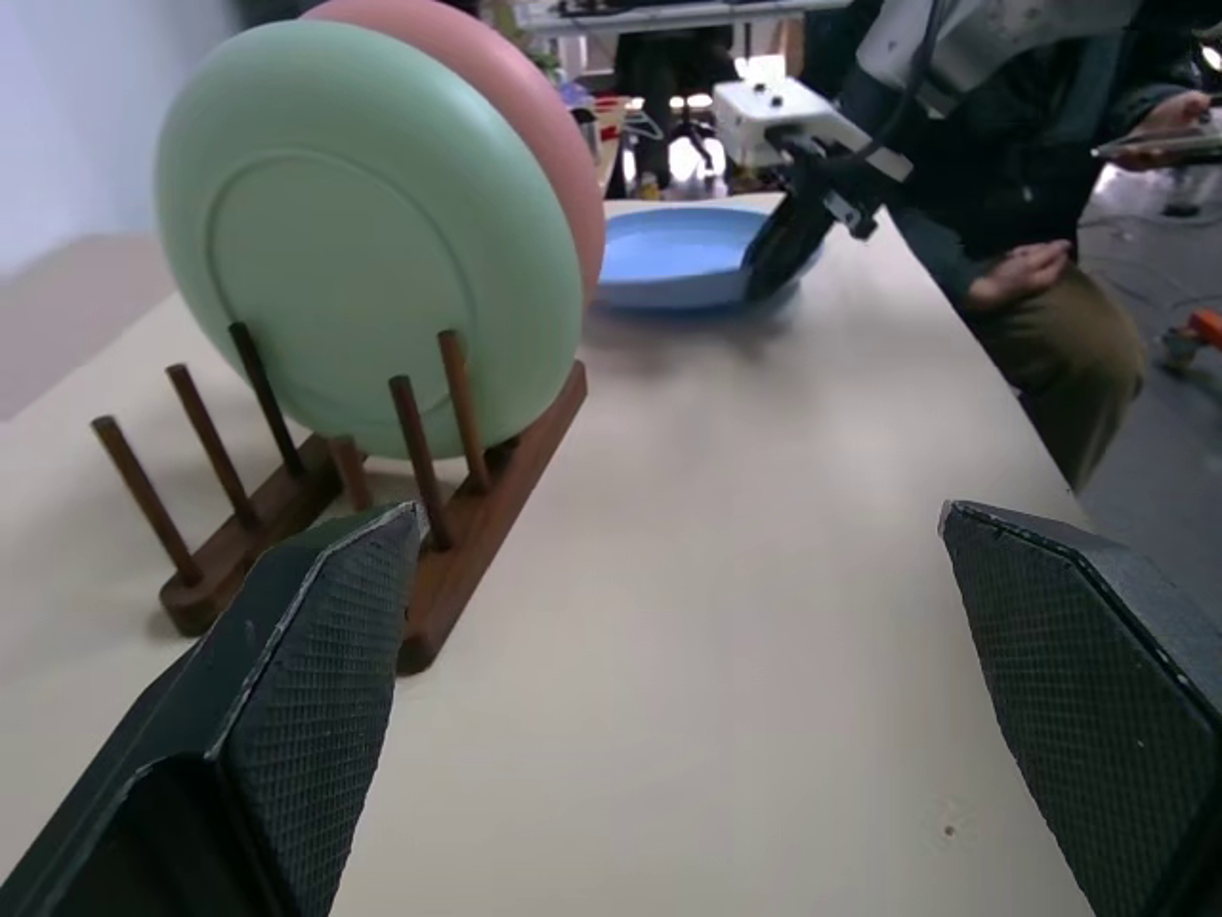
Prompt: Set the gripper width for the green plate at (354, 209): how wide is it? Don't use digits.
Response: One hundred seventy-five millimetres.

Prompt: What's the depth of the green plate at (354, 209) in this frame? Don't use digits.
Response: Two hundred seventy-two millimetres.

